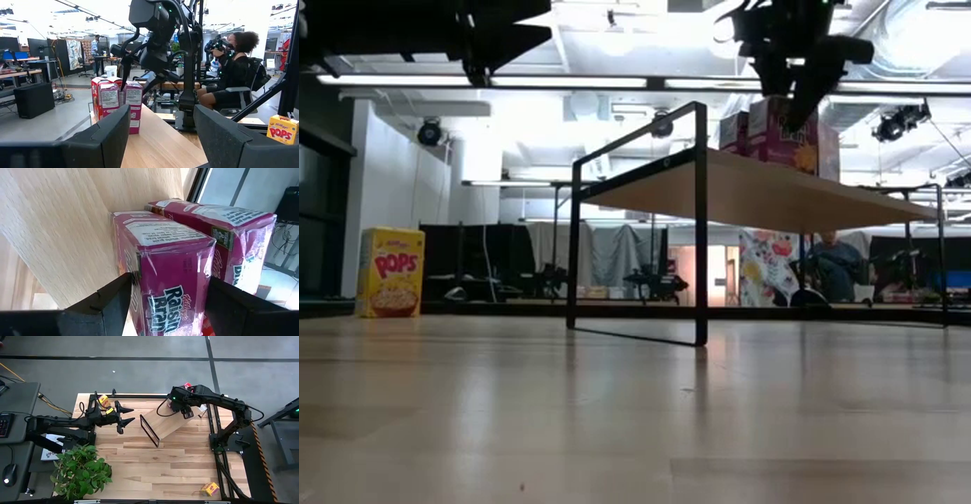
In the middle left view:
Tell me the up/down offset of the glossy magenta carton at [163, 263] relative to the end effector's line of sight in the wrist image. Up by 2.5 cm
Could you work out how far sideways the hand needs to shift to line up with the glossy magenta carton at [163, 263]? Left by 0.6 cm
